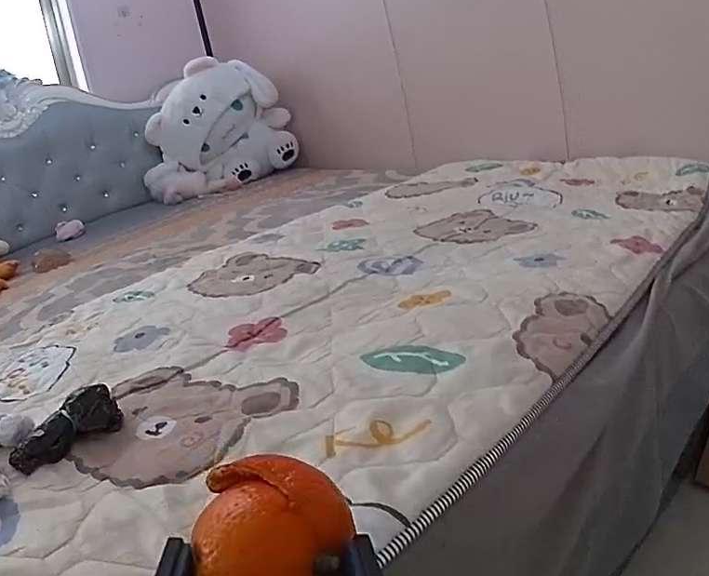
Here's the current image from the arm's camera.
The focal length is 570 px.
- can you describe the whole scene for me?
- a bed with a cream quilted cover printed with bears, flowers and leaves sits against a pale pink wall. a big white plush toy leans by the blue-grey tufted headboard, and a few small items lie on the left side of the bed. at the bottom, a gripper is holding a round orange fruit.
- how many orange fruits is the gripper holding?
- just one
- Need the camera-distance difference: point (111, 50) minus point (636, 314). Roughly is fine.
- About 1.74 m further away.
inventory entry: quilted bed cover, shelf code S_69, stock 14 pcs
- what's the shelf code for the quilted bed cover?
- S_69
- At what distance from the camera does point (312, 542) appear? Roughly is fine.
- 0.11 m, roughly.
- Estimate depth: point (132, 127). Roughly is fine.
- It's about 2.34 m away.
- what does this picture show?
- a gripper holding an orange fruit in front of a bed with a bear-print quilted cover and a white plush toy near the headboard.
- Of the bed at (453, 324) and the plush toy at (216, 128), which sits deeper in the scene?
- The plush toy.
